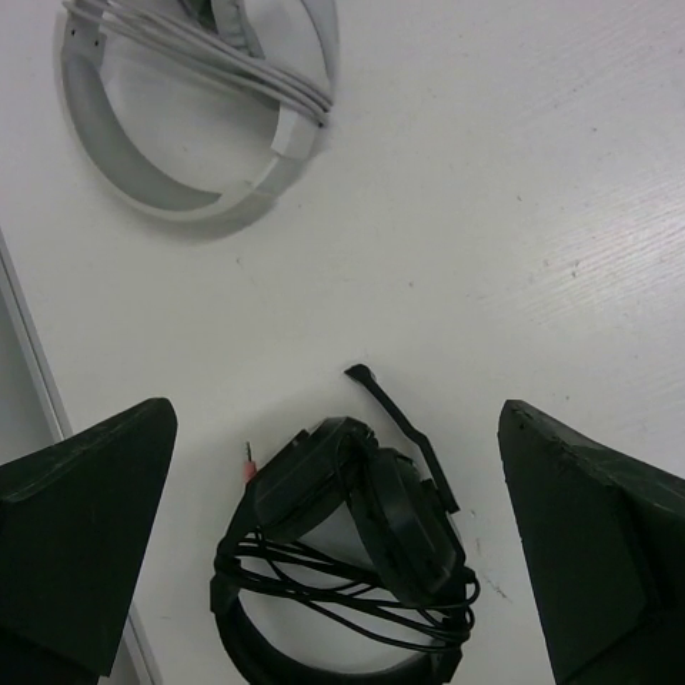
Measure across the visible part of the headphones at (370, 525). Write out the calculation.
Actual span ≈ 13.5 cm
Opposite edges: (229, 525), (451, 525)
Span in pixels = 451 - 229 = 222 px
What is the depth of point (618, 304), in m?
0.338
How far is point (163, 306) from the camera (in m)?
0.409
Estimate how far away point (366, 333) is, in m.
0.374
